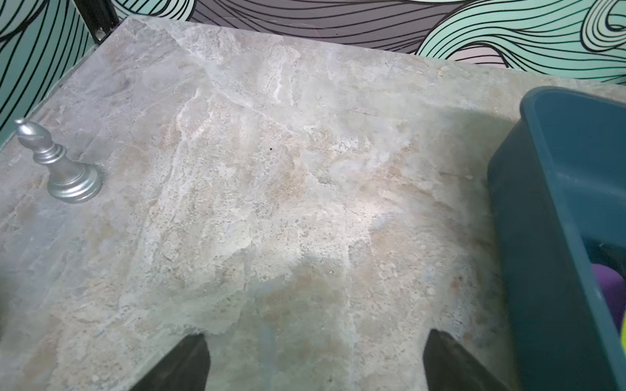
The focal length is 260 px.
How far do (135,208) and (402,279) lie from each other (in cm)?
19.1

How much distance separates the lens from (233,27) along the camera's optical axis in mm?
367

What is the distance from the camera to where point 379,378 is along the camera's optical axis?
0.464 ft

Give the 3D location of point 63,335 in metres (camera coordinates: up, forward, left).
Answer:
(-0.070, 0.138, 0.132)

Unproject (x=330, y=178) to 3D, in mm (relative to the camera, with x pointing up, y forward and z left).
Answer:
(13, 215, -14)

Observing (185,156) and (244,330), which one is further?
(185,156)

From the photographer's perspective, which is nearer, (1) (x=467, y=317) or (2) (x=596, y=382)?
(2) (x=596, y=382)

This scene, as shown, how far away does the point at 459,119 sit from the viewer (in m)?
0.277

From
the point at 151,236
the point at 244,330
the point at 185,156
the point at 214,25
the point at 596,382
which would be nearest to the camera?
the point at 596,382

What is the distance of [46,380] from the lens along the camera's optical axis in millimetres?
127

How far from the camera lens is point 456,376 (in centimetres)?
7.4

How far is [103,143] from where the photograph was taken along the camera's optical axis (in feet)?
0.692

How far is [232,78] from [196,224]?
0.550 ft

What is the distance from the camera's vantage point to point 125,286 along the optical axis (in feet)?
0.506

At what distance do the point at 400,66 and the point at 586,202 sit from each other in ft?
0.756

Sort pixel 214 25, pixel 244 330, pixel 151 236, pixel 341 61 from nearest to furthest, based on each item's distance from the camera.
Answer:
pixel 244 330 → pixel 151 236 → pixel 341 61 → pixel 214 25

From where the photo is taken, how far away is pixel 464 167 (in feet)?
0.777

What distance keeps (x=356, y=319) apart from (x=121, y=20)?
0.464 metres

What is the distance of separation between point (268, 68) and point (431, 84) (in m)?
0.195

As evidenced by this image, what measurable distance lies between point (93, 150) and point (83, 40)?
0.210 metres

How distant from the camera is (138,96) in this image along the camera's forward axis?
247mm

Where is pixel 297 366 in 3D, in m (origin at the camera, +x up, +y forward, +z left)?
(-0.088, 0.141, 0.008)

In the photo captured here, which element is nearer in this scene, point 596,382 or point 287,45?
point 596,382
